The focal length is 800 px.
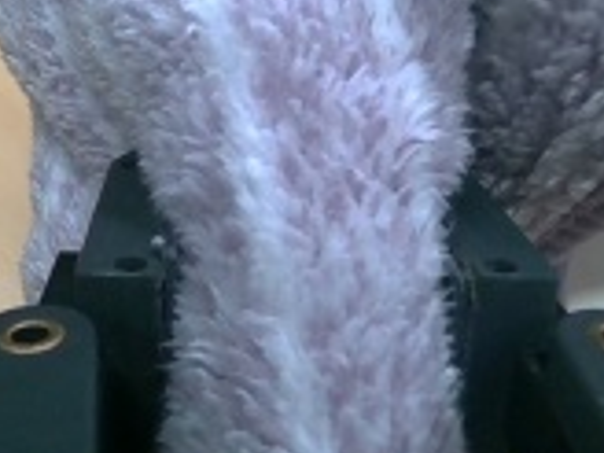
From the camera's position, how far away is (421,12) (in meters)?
0.086

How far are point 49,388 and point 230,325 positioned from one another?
0.060ft

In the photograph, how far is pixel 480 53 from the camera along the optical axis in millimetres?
93

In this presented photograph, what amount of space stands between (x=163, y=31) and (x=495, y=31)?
0.037 m

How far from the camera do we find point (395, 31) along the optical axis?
0.273ft

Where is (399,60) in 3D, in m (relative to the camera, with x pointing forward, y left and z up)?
(0.083, -0.010, 0.017)

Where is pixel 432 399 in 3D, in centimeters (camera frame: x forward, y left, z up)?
(7.5, -1.2, -1.6)

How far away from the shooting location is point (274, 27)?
3.10 inches

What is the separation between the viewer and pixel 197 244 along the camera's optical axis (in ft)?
0.251

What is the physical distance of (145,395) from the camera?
75mm

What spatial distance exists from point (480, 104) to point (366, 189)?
0.025m

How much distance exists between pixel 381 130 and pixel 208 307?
0.024 meters

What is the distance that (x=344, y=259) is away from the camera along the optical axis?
7.5 centimetres

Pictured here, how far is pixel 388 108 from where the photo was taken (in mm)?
81

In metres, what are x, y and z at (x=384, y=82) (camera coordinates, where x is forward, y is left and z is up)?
(0.081, -0.008, 0.014)

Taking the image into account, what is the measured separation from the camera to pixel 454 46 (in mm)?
89
